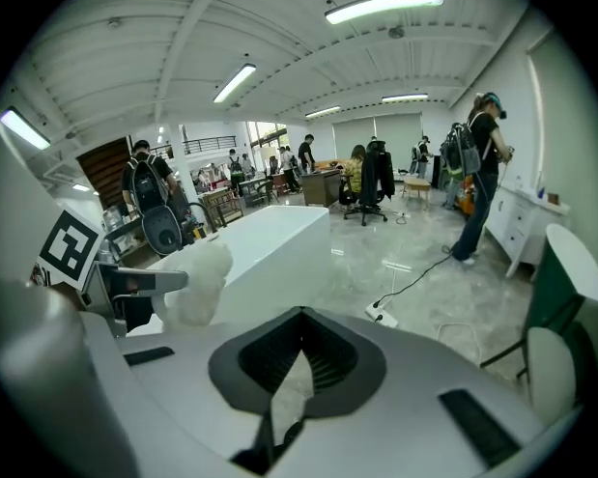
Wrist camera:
Q1. What's the distance to the spot at pixel (228, 313) from the camera position? Tell me briefly.
A1. 53.7 centimeters, roughly.

Q2. the depth at the spot at pixel (377, 280)? Answer in a sentence.
A2. It's 108.8 centimeters away.

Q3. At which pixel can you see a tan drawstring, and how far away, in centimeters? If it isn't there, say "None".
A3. None

